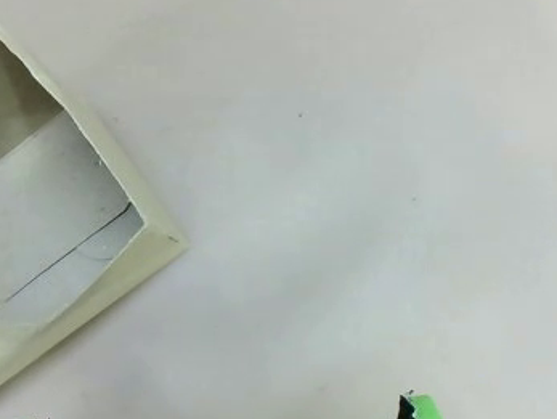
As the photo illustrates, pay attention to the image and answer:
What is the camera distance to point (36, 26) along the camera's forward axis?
0.844ft

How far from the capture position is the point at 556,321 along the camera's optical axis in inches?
9.31

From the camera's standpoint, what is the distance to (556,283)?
239 millimetres

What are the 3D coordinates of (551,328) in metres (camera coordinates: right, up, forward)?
(0.122, -0.049, 0.236)

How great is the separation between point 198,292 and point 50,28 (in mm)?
146

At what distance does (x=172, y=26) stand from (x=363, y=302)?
0.488 feet

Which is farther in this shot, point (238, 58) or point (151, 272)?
point (238, 58)

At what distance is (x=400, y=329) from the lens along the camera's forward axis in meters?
0.235

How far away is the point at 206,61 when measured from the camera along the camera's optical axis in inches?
10.00

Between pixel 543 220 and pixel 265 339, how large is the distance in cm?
13.4

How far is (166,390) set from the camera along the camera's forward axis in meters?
0.229

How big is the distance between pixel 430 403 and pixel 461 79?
17.0cm

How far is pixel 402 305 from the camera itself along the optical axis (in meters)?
0.237

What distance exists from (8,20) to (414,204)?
21.1cm

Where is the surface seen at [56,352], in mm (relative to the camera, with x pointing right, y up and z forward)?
(-94, -60, 231)

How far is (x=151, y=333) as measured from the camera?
23.3 centimetres

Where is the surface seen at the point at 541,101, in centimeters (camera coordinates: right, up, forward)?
(12.4, 5.2, 25.4)

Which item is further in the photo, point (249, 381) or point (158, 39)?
point (158, 39)

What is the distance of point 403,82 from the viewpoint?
25.4 cm

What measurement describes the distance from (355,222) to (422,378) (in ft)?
0.232
